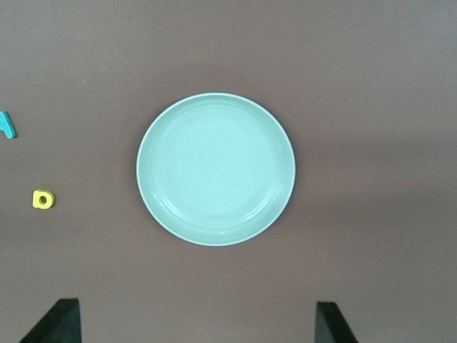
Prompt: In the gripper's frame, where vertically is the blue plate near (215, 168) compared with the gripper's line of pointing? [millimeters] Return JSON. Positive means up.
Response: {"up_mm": 13}

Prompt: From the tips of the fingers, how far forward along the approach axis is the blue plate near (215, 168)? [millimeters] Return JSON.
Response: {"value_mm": 363}

